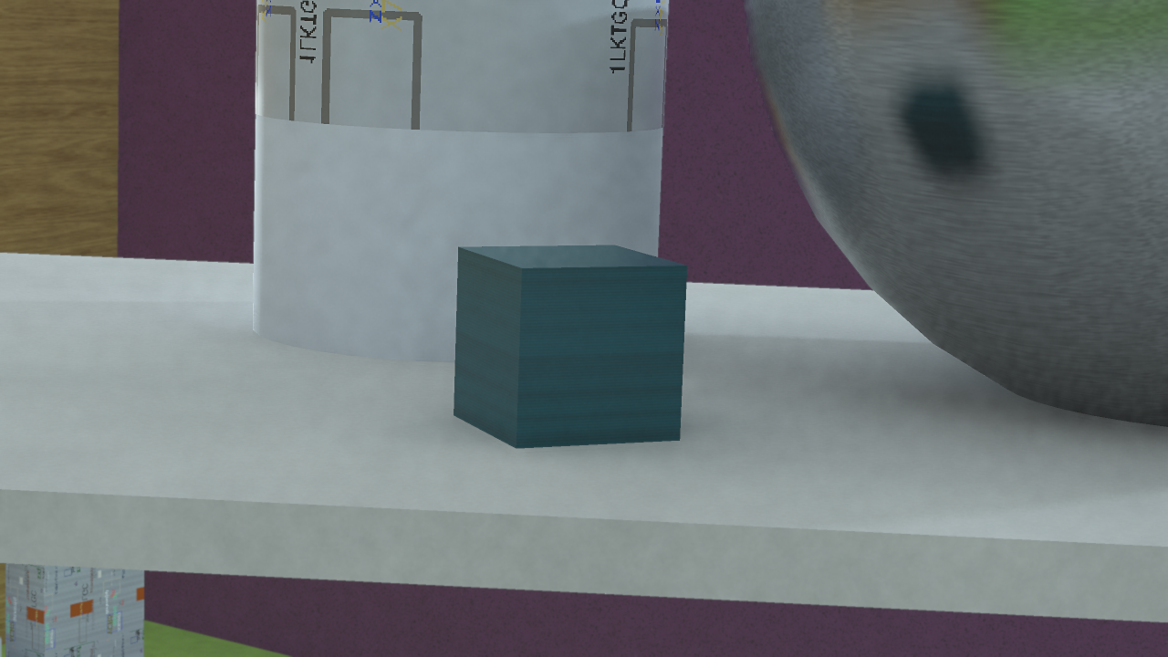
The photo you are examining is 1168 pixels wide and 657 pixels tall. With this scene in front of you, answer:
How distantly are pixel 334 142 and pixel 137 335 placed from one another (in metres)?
0.053

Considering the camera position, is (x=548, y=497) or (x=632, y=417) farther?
(x=632, y=417)

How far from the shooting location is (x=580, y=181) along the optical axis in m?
0.400

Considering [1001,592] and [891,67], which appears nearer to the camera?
[1001,592]

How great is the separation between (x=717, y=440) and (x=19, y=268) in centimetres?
22.0

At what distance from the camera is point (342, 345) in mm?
401

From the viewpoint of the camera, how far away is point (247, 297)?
468 millimetres

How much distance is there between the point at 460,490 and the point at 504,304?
4.0cm

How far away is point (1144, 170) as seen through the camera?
315mm

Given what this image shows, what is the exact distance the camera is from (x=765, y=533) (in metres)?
0.283

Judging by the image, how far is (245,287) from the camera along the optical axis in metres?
0.483

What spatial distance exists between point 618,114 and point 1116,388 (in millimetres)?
104

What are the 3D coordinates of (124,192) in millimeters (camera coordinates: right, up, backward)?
(-917, 270, -4570)

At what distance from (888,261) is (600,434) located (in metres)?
0.062

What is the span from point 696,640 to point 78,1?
1.731 metres

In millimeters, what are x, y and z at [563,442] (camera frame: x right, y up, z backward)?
(-3, -16, -327)

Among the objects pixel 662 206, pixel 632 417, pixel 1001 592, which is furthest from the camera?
pixel 662 206

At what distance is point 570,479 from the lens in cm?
30.6

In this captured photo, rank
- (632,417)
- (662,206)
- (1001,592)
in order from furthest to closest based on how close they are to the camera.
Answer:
1. (662,206)
2. (632,417)
3. (1001,592)

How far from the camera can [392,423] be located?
0.340 metres

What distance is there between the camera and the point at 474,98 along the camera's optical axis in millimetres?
390

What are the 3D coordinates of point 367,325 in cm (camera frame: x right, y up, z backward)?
(-3.8, 0.1, -39.8)
